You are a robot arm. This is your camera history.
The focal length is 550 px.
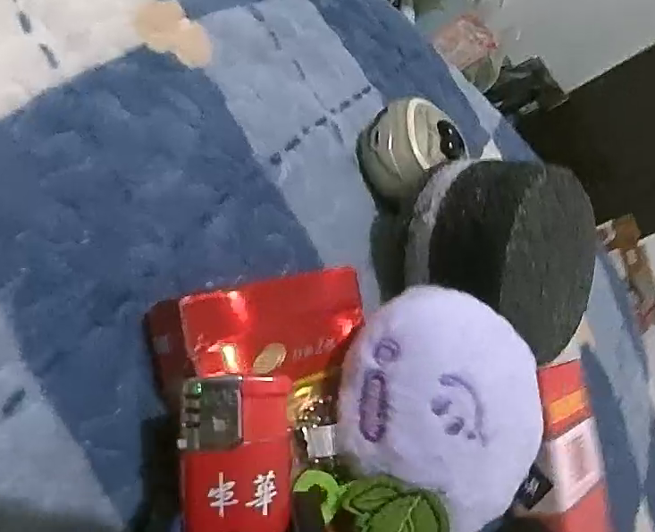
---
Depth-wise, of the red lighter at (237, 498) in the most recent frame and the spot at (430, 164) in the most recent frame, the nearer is the red lighter at (237, 498) in the most recent frame.
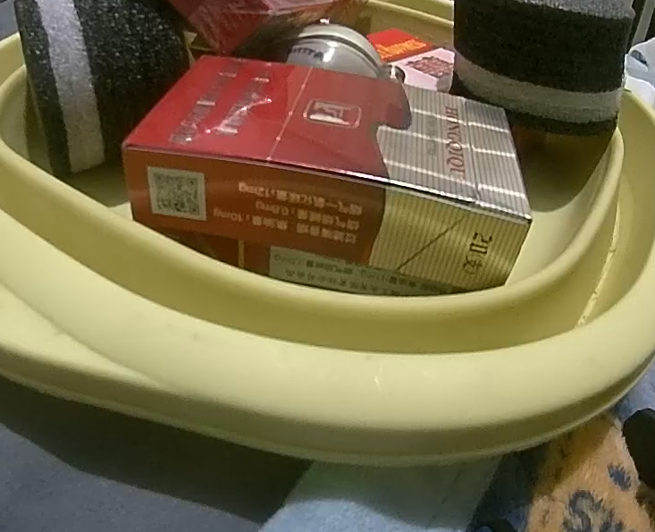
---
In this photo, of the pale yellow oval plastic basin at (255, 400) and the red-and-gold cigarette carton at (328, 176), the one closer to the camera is the pale yellow oval plastic basin.
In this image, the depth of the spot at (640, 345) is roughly 0.11 m.
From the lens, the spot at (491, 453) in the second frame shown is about 0.09 m away.
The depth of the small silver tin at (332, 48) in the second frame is 0.16 m.
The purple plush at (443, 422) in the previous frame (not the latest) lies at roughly 0.13 m from the camera.
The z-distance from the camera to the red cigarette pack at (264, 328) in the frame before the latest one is 0.13 m.
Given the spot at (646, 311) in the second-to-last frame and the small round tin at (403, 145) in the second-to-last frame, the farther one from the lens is the spot at (646, 311) in the second-to-last frame.
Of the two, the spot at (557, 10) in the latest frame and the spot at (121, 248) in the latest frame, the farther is the spot at (557, 10) in the latest frame.
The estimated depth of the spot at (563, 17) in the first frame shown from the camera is 1.90 m.
